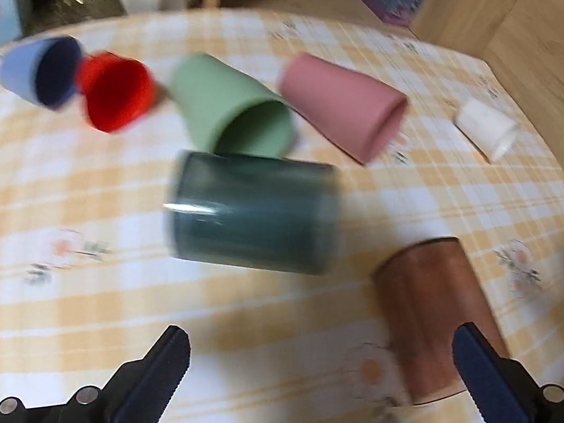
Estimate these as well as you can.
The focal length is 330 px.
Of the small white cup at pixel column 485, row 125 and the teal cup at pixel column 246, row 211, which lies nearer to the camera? It's the teal cup.
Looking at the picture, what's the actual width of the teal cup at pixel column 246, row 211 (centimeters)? Looks like 9.0 centimeters.
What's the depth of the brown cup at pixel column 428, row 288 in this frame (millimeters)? I'd say 194 millimeters.
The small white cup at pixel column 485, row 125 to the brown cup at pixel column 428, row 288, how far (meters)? It comes to 0.244 meters.
